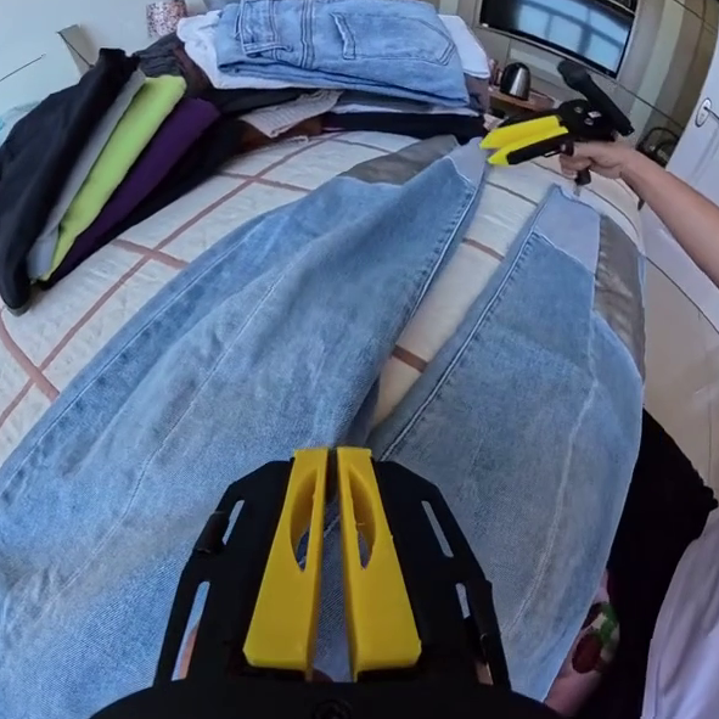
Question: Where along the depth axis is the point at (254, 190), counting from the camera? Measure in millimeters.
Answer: That's 453 millimeters.

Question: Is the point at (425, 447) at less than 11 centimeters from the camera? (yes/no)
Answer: No

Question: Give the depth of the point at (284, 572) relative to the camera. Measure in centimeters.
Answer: Approximately 6.6 centimeters.

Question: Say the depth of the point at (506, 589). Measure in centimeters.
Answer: 17.8 centimeters.

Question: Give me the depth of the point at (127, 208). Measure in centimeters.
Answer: 38.9 centimeters from the camera.

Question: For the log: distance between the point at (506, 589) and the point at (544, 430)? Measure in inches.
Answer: Around 5.0 inches, point to point.

